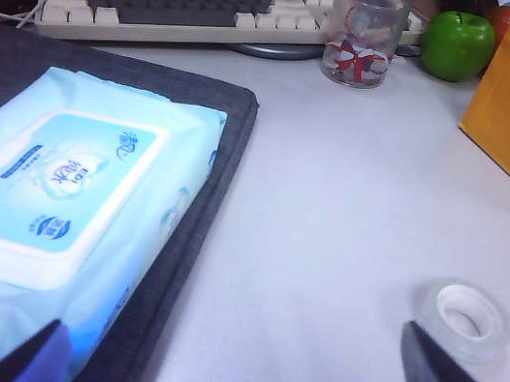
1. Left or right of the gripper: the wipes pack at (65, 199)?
left
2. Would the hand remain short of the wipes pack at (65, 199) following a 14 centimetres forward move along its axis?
no
